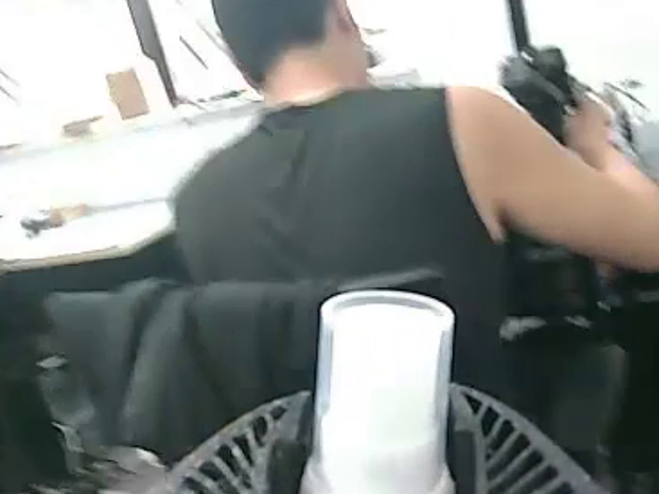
Operator: Check the photo: how much farther is the point at (x=108, y=108) than the point at (x=279, y=185) in inches? Round it. Leave out the unit.
Robot: 70
Operator: farther from camera: the point at (x=18, y=99) or the point at (x=388, y=255)?
Robot: point at (x=18, y=99)
Operator: The point at (x=390, y=471) or the point at (x=492, y=132): which one is nearer the camera?
Robot: point at (x=390, y=471)
Operator: How far off is the point at (x=166, y=74) from whoever took this picture in inches? Round it. Leave out the unit.
Robot: 96
Operator: Judging from the image, how far is the point at (x=166, y=74) from the point at (x=388, y=255) in inches? Round it. Leave out the unit.
Robot: 71
